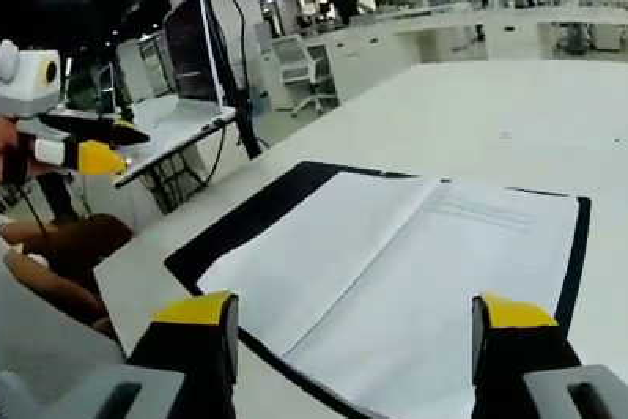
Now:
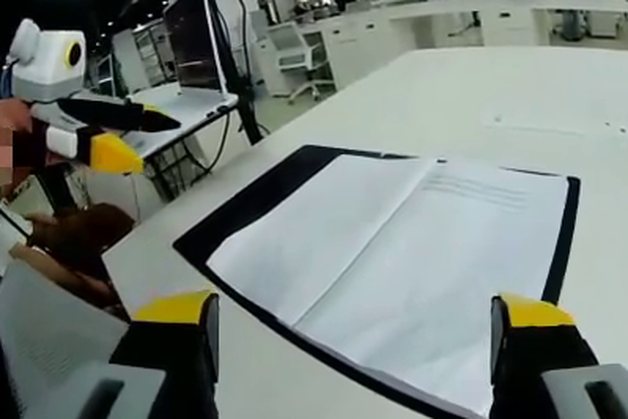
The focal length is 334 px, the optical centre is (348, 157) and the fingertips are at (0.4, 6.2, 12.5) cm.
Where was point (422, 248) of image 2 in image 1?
[424, 274]
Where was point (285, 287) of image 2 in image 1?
[277, 314]
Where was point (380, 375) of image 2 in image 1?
[376, 416]
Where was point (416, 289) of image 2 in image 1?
[417, 318]
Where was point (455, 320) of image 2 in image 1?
[457, 354]
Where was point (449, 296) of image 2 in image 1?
[452, 327]
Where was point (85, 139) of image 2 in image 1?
[72, 150]
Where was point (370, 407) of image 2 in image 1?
out of view
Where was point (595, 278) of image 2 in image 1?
[606, 298]
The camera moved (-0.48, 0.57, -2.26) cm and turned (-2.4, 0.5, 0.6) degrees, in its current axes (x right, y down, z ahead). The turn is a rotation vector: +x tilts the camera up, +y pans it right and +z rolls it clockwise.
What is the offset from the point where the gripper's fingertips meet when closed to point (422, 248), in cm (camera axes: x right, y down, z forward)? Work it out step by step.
Same point in image 1: (424, 274)
Lens distortion: too large to triangulate
Depth by eye ≈ 32.1 cm
Right of the camera ≈ 7.5 cm
Down from the camera ≈ 9.1 cm
From the fingertips = (right, down, depth) - fingertips = (7.5, 9.1, 32.1) - (0.4, 6.2, 12.5) = (7.1, 2.9, 19.6) cm
Between the fingers? no
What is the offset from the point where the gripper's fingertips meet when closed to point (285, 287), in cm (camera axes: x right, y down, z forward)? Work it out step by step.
Same point in image 1: (277, 314)
Lens distortion: too large to triangulate
Depth by eye ≈ 32.1 cm
Right of the camera ≈ -6.4 cm
Down from the camera ≈ 13.4 cm
From the fingertips = (right, down, depth) - fingertips = (-6.4, 13.4, 32.1) - (0.4, 6.2, 12.5) = (-6.8, 7.2, 19.6) cm
Between the fingers? no
